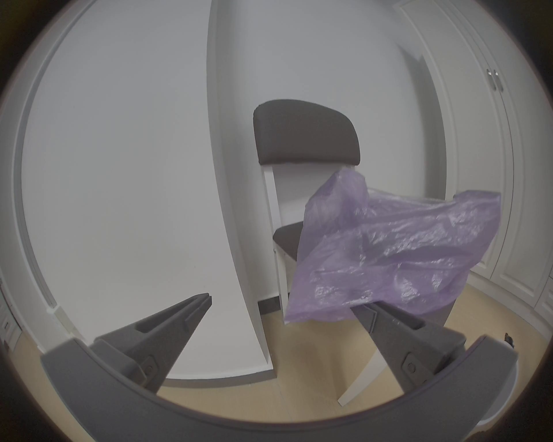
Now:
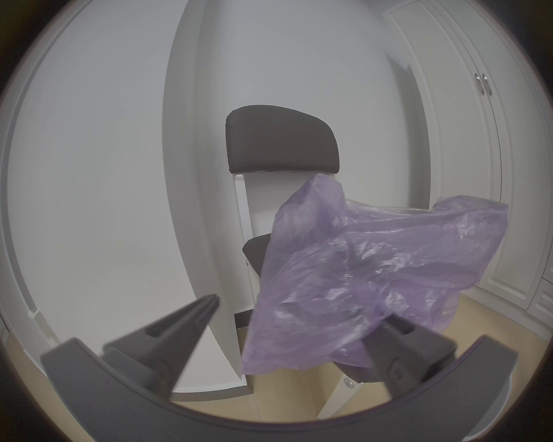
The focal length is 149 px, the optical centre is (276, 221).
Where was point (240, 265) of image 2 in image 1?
[265, 253]
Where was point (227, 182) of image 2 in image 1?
[255, 174]
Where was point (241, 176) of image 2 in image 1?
[270, 168]
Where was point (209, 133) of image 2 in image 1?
[235, 127]
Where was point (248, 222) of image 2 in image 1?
[277, 212]
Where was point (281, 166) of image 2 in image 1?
[307, 158]
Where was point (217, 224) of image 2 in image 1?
[244, 214]
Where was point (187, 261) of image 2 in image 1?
[231, 246]
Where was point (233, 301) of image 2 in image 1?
[257, 289]
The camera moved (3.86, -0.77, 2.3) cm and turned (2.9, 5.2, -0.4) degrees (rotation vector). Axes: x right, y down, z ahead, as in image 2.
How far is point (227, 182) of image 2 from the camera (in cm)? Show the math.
Same point in image 1: (255, 174)
Lens distortion: small
Corrected for the turn = (255, 174) rotated by (-2.9, -5.2, 0.4) degrees = (242, 181)
Parallax in x = 242 − 227 = 15 px
Pixels from centre = 242 − 276 = -34 px
Depth = (focal length × move right − pixels from centre × move ahead) ÷ parallax = (149 × 3.86 − (-34) × 2.3) ÷ 15 = (575.14 − (-78.2)) ÷ 15 = 653.34 ÷ 15 = 43.6 cm
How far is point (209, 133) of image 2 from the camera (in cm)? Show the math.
Same point in image 1: (235, 127)
Lens distortion: too large to triangulate
Depth ≈ 38.4 cm
